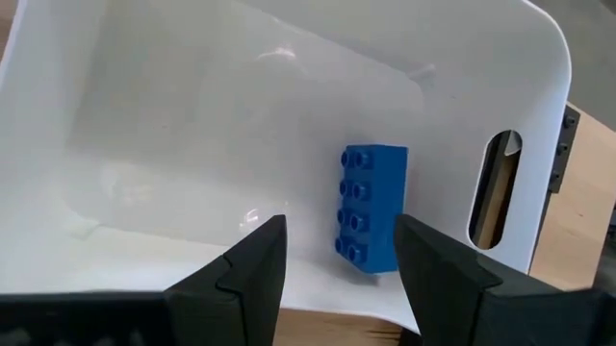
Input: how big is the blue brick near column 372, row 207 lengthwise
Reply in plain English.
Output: 6.8 centimetres, roughly.
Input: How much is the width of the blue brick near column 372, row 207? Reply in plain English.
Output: Somewhere near 3.6 centimetres.
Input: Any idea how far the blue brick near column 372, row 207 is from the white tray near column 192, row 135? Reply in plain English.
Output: It's about 10.0 centimetres.
